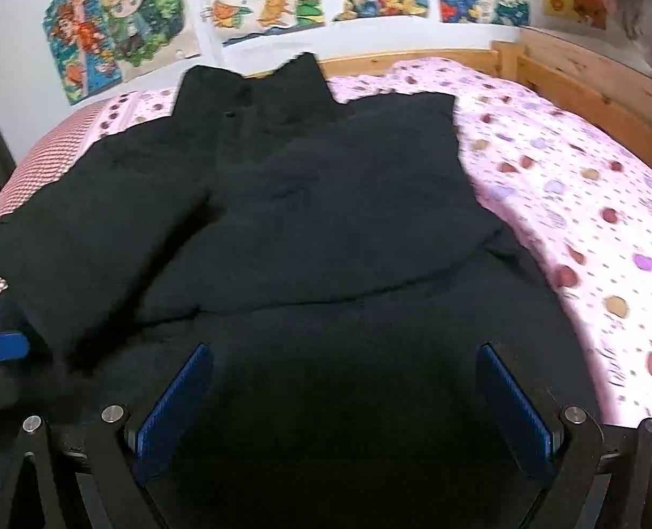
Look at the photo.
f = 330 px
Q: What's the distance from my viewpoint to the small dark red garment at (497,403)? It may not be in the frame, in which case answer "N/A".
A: N/A
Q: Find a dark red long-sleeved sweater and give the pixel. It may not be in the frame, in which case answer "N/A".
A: N/A
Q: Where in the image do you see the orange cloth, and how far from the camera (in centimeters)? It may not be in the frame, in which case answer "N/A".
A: N/A
